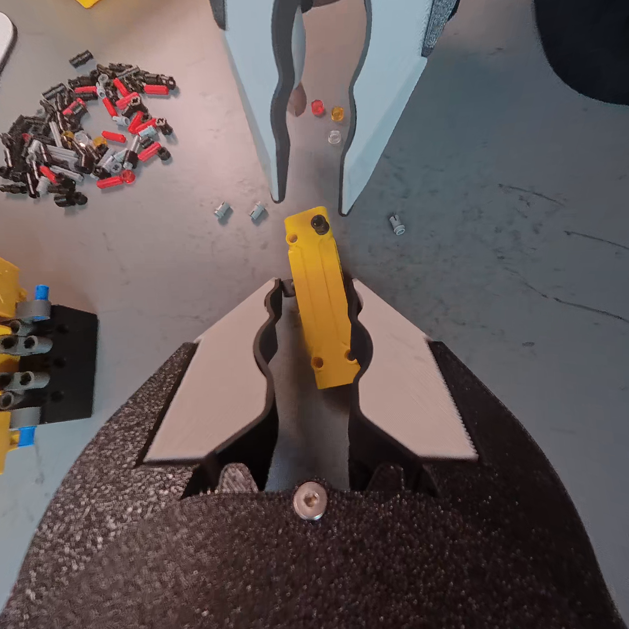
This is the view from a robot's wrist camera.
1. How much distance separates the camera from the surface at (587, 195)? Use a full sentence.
Along the camera's viewing axis, the surface at (587, 195) is 15.3 centimeters out.
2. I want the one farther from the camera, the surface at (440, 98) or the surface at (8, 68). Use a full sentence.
Looking at the surface at (440, 98) and the surface at (8, 68), the one further back is the surface at (8, 68).
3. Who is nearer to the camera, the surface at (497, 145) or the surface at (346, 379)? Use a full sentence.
Looking at the surface at (497, 145) and the surface at (346, 379), what sits nearer the lens is the surface at (346, 379).
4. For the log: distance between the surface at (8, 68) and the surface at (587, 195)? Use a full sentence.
The actual distance between the surface at (8, 68) and the surface at (587, 195) is close to 40.3 centimeters.
